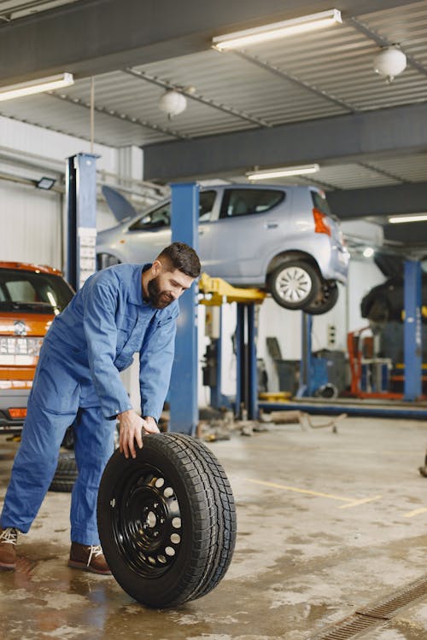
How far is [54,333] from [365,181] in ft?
40.4

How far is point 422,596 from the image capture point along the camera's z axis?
3.28 m

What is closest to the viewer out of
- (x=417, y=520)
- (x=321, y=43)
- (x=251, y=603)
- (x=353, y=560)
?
(x=251, y=603)

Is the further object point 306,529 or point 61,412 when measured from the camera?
point 306,529

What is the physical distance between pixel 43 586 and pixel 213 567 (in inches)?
33.1

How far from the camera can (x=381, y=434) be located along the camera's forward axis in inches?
393

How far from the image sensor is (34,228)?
11289mm

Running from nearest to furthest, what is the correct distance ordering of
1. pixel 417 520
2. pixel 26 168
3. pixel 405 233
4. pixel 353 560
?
1. pixel 353 560
2. pixel 417 520
3. pixel 26 168
4. pixel 405 233

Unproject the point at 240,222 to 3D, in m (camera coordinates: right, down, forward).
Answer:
(0.33, -1.20, 9.49)

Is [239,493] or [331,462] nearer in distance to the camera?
[239,493]

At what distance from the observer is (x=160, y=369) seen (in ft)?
11.4

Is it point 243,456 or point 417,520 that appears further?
point 243,456

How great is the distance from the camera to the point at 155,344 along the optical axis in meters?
3.47

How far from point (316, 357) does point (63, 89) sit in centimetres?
872

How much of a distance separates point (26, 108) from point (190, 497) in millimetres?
9037

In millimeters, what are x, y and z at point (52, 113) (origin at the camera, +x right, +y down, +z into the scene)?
(-2315, -2966, 11102)

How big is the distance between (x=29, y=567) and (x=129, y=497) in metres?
0.76

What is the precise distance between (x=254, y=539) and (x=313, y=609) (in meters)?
1.17

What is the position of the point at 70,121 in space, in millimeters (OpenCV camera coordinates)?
(-2133, -2960, 11508)

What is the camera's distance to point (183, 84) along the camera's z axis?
9.95 metres

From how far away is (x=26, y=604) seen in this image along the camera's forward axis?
3096mm

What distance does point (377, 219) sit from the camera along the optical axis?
18359mm

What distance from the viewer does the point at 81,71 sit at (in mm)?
7086
